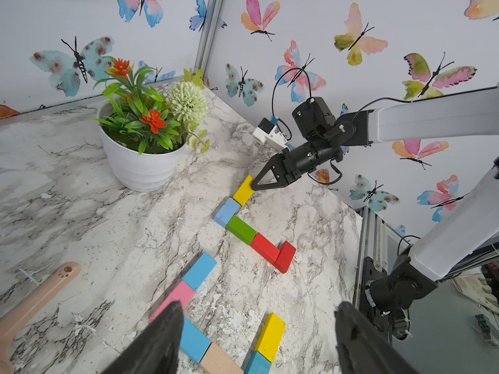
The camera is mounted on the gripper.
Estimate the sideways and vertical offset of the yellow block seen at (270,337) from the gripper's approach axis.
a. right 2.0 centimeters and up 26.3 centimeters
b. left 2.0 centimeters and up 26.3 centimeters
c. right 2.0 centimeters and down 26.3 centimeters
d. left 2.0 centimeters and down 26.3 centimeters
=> c
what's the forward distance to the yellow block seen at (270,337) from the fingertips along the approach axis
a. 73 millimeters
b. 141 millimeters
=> b
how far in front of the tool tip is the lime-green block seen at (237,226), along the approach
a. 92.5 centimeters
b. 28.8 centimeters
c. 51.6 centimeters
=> b
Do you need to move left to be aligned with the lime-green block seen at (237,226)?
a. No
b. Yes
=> b
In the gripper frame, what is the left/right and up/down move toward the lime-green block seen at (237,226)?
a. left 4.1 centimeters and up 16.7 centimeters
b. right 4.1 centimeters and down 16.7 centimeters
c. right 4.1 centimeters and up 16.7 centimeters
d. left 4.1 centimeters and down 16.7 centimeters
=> d
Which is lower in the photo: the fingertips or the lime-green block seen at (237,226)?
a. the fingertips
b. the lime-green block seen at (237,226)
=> a
